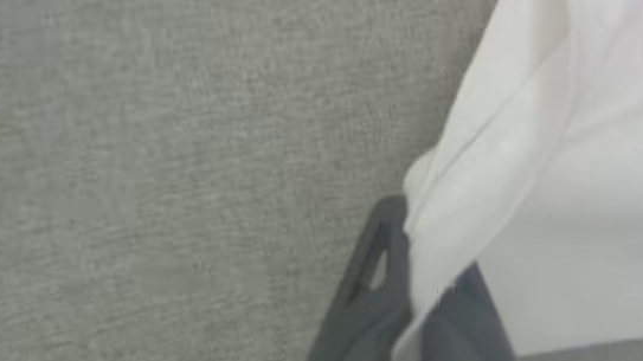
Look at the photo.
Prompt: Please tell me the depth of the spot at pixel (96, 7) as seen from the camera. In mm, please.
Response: 177 millimetres

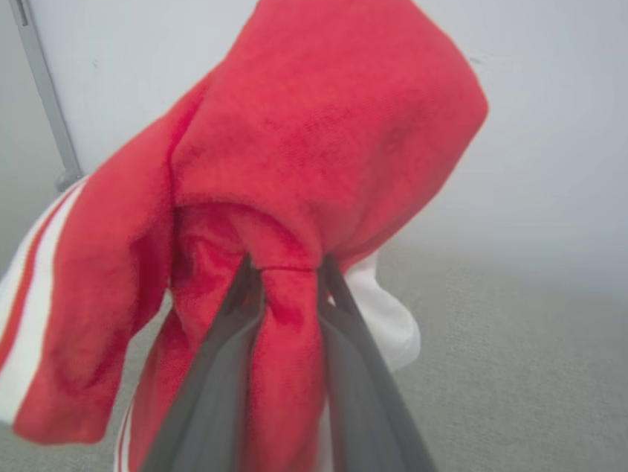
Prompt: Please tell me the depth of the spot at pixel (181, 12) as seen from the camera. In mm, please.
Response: 469 millimetres

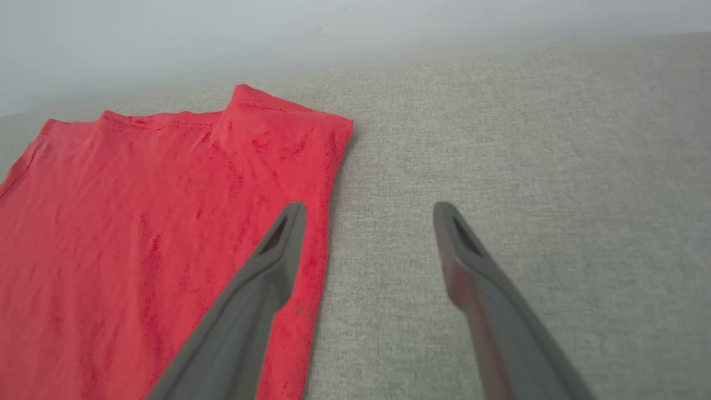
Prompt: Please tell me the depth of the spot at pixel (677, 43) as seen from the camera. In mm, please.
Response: 223 millimetres

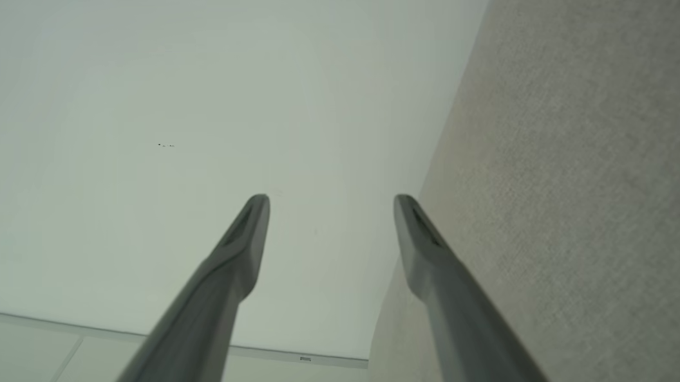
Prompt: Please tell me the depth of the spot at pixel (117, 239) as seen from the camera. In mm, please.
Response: 834 millimetres

